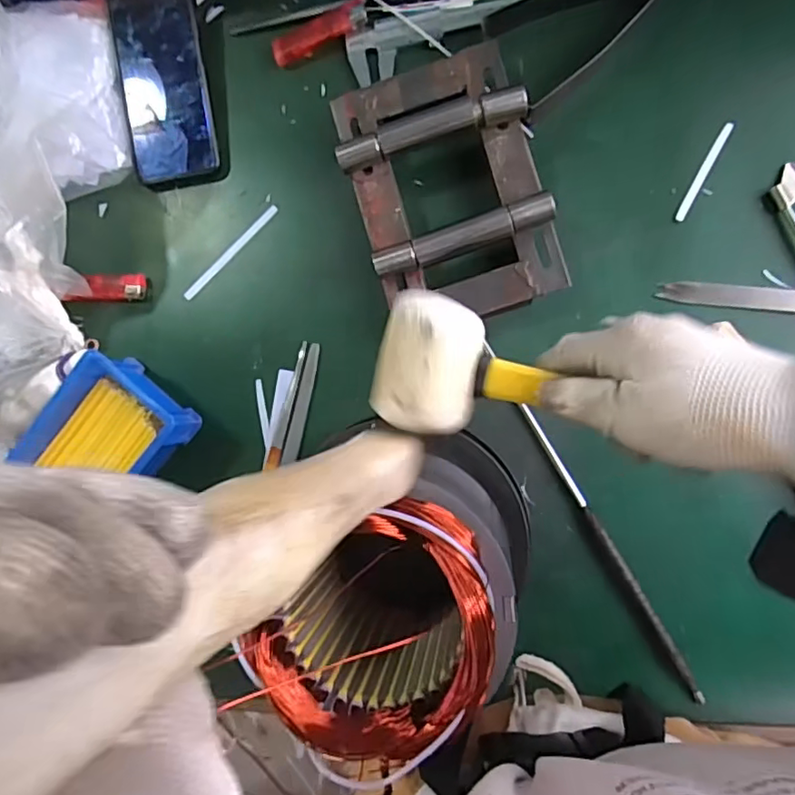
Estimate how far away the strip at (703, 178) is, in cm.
42.5
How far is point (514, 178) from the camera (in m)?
0.41
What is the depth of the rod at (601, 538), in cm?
43.4
